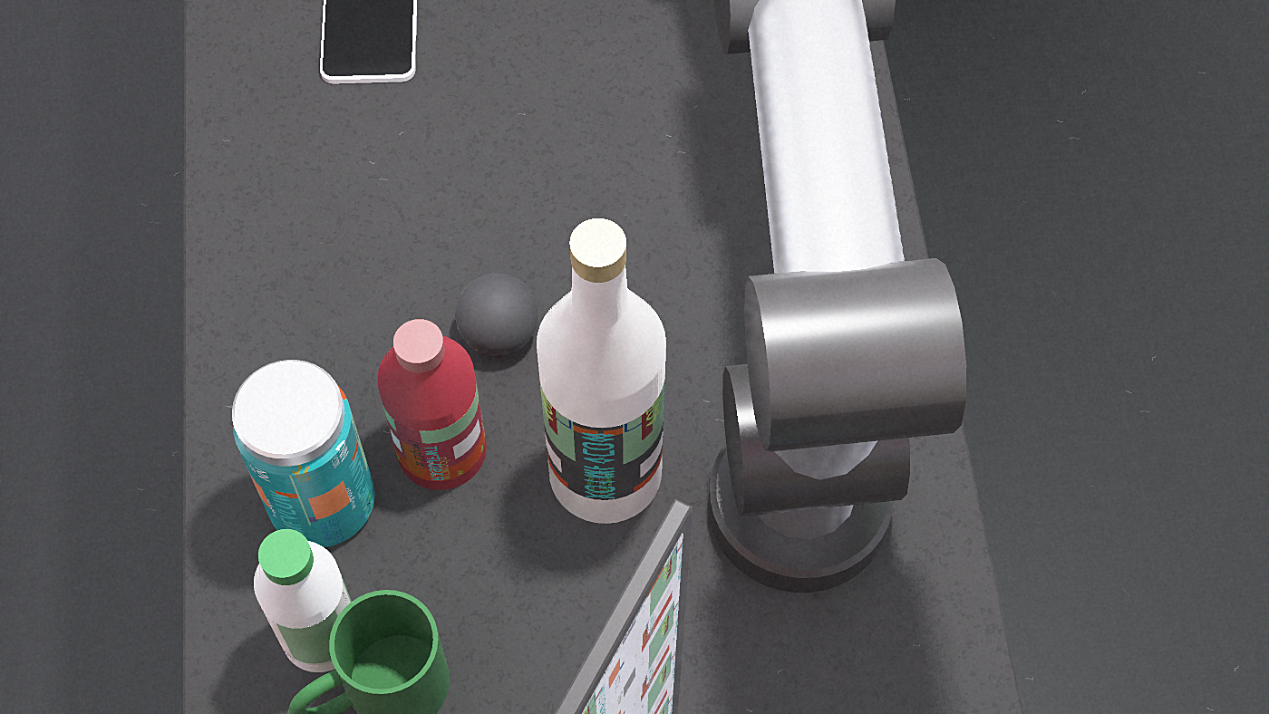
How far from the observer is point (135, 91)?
86.61 inches

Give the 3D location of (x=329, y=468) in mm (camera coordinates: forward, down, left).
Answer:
(1141, 68, 185)

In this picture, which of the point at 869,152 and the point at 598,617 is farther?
the point at 598,617

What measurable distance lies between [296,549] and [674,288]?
0.37 meters

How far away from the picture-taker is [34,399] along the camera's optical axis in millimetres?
2017

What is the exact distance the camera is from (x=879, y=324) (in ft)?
3.07

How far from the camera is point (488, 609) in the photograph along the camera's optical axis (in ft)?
4.00

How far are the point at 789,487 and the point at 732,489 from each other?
7.3cm

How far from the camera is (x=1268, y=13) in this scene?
7.393 ft

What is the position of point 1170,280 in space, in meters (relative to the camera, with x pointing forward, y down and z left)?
(2.084, -0.085, -0.595)

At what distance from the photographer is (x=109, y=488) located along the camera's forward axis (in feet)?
6.46

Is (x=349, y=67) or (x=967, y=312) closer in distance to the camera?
(x=349, y=67)

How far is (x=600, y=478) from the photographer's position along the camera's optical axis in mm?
1182

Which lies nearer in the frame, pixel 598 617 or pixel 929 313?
pixel 929 313

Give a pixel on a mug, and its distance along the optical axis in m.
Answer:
(382, 658), 1.201 m

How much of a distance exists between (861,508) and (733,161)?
301 mm

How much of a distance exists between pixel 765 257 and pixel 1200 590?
2.672 ft

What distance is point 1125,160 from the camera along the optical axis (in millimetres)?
2157
